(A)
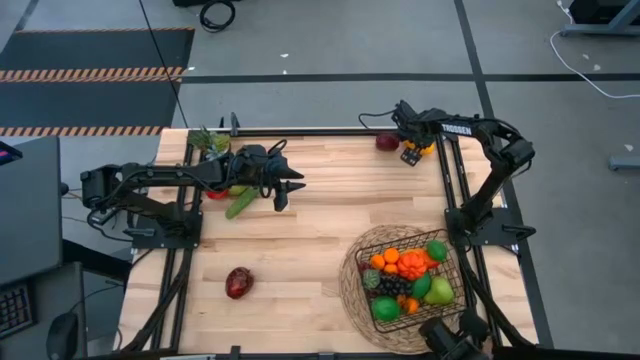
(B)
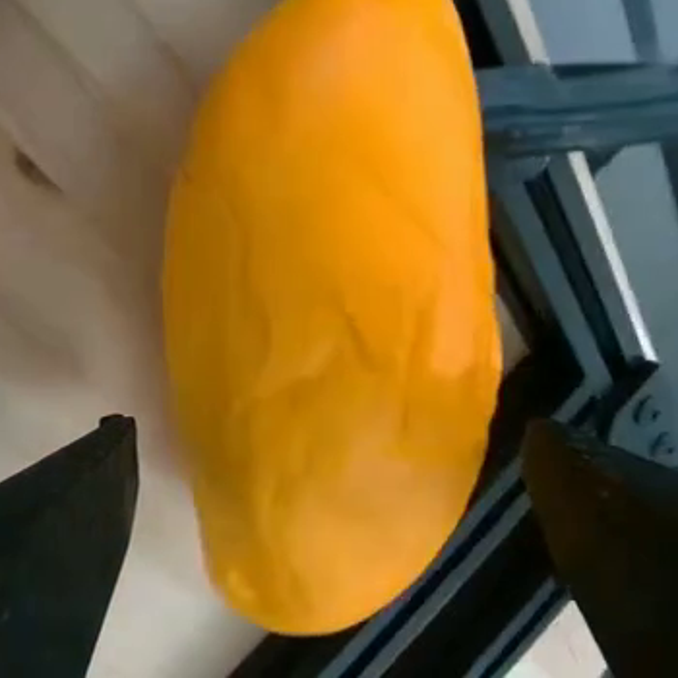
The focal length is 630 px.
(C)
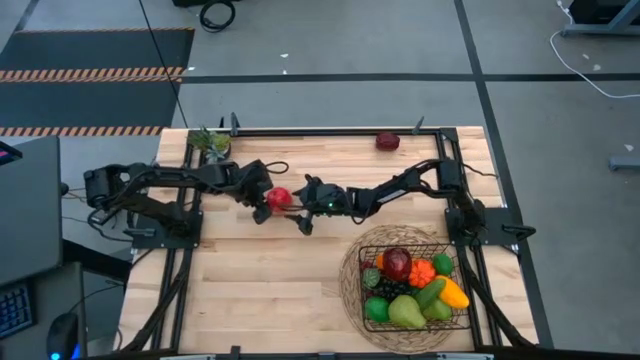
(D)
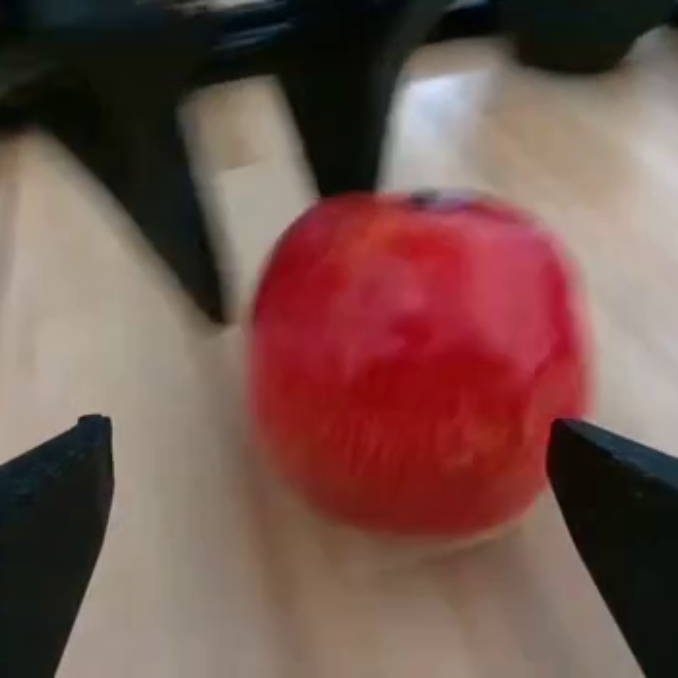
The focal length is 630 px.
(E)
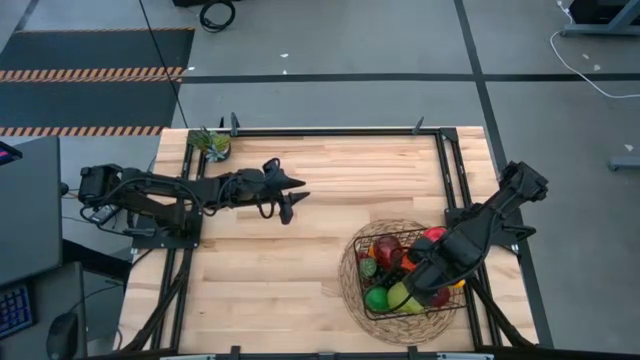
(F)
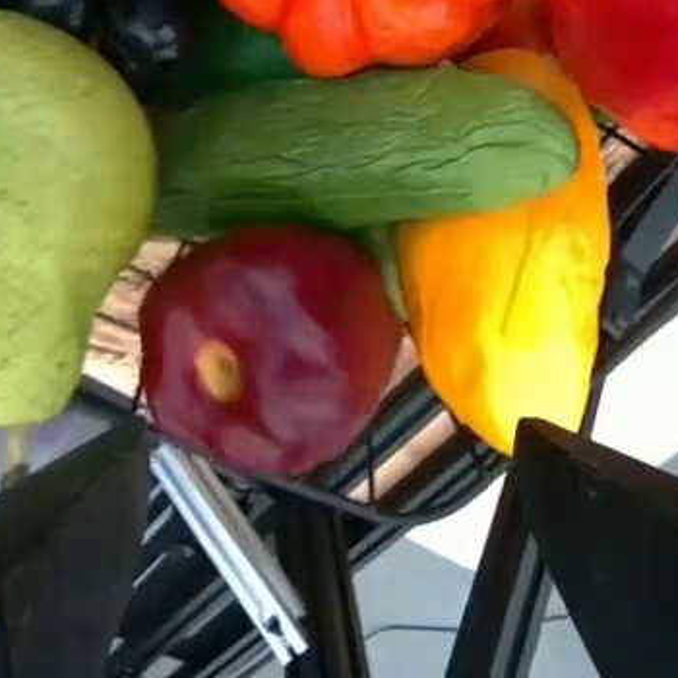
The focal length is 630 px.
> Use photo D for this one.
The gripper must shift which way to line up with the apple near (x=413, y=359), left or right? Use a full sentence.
Relative to my fingers, the apple near (x=413, y=359) is on my right.
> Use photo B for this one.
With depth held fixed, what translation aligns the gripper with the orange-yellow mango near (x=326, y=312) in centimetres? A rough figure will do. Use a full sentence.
You point straight at the orange-yellow mango near (x=326, y=312) after moving 0 cm to the left and 3 cm up.
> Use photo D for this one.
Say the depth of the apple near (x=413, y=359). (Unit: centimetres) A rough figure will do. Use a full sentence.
The camera sees the apple near (x=413, y=359) at a depth of 12 cm.
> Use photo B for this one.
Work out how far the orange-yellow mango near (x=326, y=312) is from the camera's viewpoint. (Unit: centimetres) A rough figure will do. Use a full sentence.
The distance between the lens and the orange-yellow mango near (x=326, y=312) is 9 cm.
